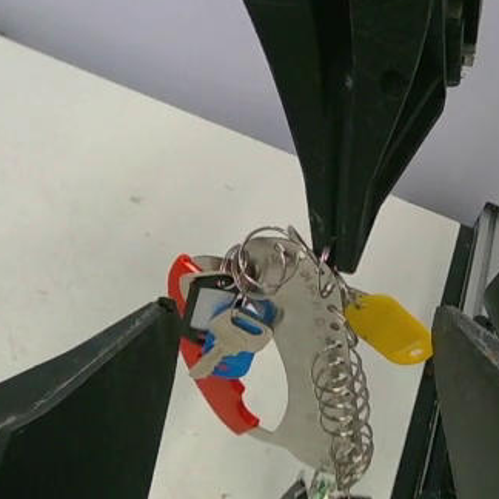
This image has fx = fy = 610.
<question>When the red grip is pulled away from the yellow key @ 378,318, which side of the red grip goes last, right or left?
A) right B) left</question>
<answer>A) right</answer>
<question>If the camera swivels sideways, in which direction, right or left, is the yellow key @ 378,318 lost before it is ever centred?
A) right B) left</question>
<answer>B) left</answer>
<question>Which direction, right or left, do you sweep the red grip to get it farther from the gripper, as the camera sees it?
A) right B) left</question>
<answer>B) left</answer>
